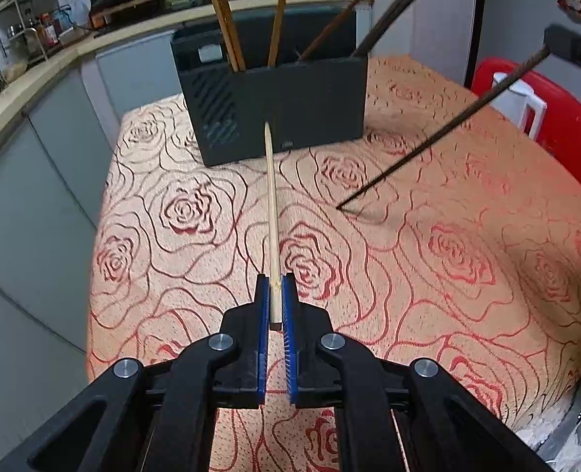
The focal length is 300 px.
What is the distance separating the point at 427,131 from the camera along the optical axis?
0.381 metres

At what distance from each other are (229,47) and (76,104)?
0.941 m

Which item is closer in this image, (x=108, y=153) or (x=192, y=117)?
(x=192, y=117)

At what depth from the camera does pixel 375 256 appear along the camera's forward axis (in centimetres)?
26.0

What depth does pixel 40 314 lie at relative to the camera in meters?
0.497

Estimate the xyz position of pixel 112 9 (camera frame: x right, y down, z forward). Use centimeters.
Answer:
(-68.5, -86.8, 76.2)

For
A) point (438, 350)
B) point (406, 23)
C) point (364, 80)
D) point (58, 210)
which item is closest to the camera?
point (438, 350)

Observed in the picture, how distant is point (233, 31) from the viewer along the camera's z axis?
0.224m

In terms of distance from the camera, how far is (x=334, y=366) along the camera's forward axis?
7.7cm

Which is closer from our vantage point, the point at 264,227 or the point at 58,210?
the point at 264,227

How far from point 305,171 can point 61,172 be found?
78.9 centimetres

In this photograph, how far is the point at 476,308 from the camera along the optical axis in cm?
21.7

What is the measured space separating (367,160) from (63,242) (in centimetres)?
79.8

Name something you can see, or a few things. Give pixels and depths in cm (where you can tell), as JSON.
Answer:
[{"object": "dark utensil holder", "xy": [279, 109], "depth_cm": 31.4}, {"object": "red chair", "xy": [574, 141]}, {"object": "rose-patterned tablecloth", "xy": [442, 277], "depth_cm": 24.0}, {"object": "pale wooden chopstick", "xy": [270, 204]}]

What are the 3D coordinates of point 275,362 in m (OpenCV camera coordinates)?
(-0.010, 0.093, 0.207)

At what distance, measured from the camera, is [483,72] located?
0.717 m

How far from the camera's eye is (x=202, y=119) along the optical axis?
30.2 cm

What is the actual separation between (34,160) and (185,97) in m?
0.620
